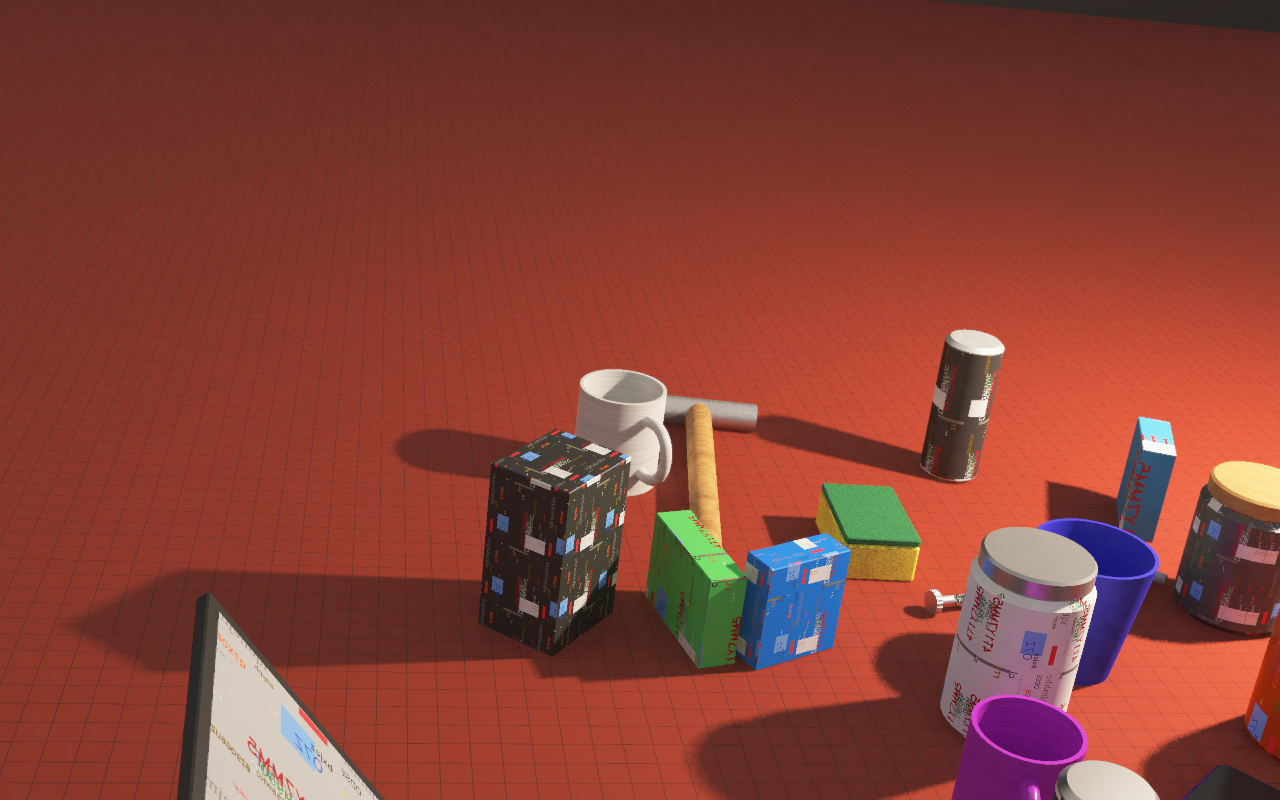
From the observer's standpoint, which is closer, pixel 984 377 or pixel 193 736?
pixel 193 736

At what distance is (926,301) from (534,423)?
64.8 centimetres

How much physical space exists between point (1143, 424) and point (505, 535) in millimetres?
623

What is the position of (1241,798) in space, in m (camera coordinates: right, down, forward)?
(0.394, 0.261, 1.019)

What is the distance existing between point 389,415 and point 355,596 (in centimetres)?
31.8

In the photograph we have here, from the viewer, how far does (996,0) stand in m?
4.22

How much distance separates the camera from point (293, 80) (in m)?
2.57

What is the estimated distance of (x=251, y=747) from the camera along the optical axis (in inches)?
29.07

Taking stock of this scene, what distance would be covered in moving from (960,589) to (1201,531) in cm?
19.3

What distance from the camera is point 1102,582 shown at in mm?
1088

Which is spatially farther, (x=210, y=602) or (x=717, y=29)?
(x=717, y=29)

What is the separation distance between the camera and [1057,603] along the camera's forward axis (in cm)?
100.2

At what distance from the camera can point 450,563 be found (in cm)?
119.7

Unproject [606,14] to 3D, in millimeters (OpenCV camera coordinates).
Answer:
(-74, -856, 3455)

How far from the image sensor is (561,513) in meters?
1.05

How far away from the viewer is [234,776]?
70.2 centimetres

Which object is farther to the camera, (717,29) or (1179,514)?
(717,29)
